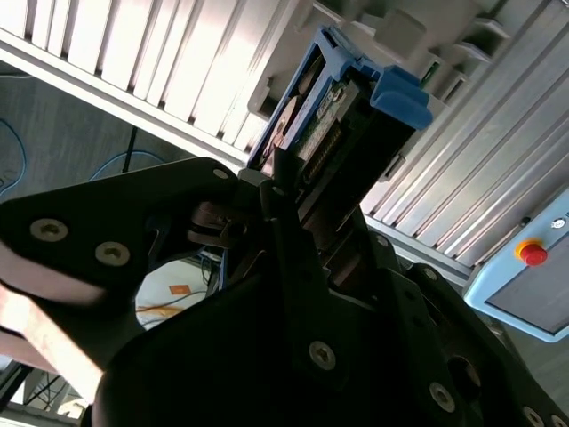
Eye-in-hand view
[request] How long would a straight line from the surface at x=519, y=76 to the surface at x=354, y=291 be in millimeters?
[reply] Approx. 417 mm.
[request] Is the surface at x=508, y=250 less than 200 mm from the camera? (yes/no)
[reply] No.
[request] I'd like the distance from the camera to the surface at x=36, y=104. Report lengths in millimeters.
[reply] Approx. 1264 mm.
[request] How much further from the camera does the surface at x=519, y=76 appear to be than the surface at x=71, y=329 in millimeters?
[reply] Approx. 335 mm.
[request] camera to the surface at x=534, y=230 distance pls
Report lengths in millimeters.
[reply] Approx. 467 mm.
[request] Please tell me the depth of the surface at x=354, y=291 as seen from the camera. Report lengths in millimeters.
[reply] Approx. 117 mm.
[request] The surface at x=116, y=278 is less than 30 mm from camera, true? (yes/no)
[reply] No.
